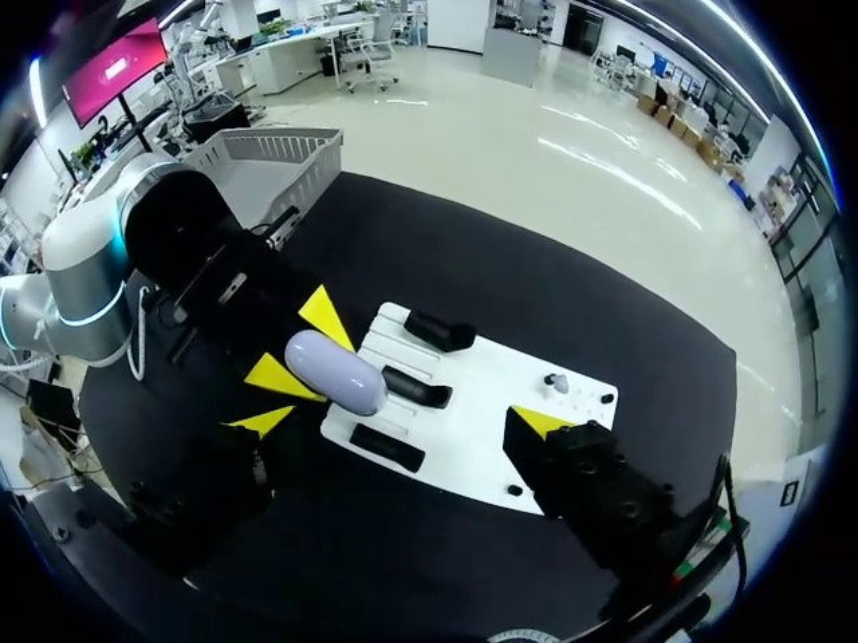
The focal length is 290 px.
Operator: Please estimate the real-world length of the case, taking its longest visible dimension. [centimeters] Tell me briefly.
Robot: 5.0 cm.
